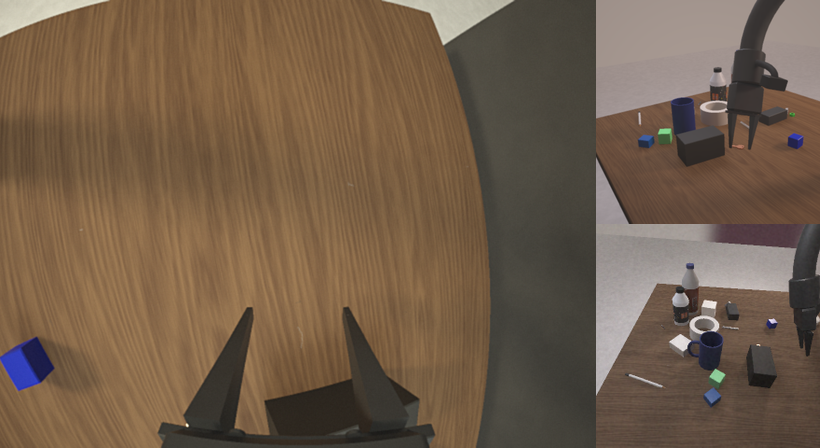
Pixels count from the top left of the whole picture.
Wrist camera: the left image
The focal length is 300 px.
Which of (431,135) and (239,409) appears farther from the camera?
(431,135)

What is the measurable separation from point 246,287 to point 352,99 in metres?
0.184

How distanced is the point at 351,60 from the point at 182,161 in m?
0.180

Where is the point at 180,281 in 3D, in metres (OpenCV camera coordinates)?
(-0.086, 0.042, 0.202)

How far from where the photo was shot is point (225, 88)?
21.4 cm

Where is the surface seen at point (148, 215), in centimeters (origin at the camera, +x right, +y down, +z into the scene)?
(-10.8, -0.6, 19.6)

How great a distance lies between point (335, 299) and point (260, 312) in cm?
6.4

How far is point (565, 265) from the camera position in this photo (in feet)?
0.924

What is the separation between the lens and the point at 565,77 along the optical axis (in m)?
0.228

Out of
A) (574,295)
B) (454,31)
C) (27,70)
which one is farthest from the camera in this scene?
(454,31)

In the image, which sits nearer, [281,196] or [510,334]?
[281,196]

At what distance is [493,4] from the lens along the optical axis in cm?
146.4

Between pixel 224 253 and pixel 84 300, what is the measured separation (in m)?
0.117

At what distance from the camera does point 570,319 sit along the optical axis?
10.69 inches

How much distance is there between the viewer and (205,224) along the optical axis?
0.685ft

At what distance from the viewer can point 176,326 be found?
0.657ft

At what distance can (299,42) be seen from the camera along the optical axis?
23.3cm
